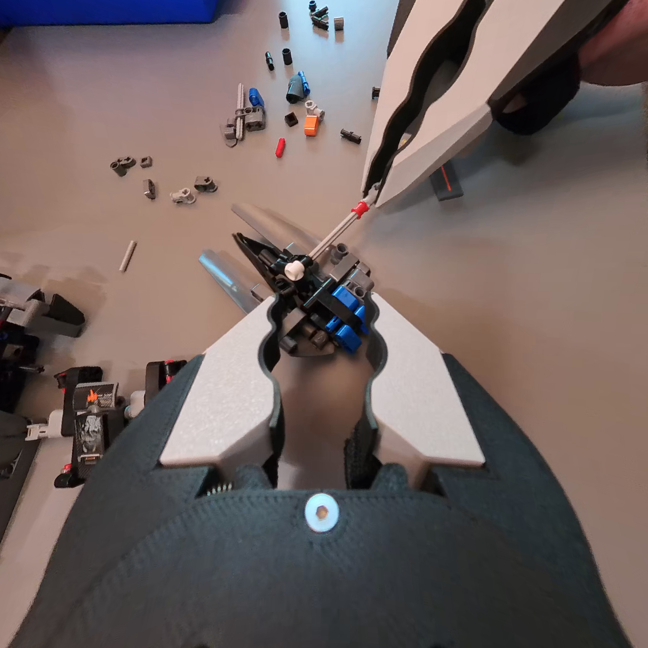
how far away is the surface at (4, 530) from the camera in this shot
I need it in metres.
0.153 metres
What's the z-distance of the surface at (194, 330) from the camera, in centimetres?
17.6 centimetres
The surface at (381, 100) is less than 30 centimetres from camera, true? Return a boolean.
True
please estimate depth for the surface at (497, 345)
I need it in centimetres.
15.5 centimetres
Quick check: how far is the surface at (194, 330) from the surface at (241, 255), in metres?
0.059 metres
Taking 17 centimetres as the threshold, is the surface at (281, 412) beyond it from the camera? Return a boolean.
False
